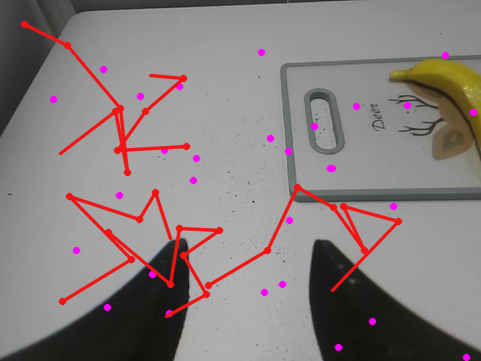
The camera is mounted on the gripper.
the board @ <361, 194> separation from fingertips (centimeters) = 29.0
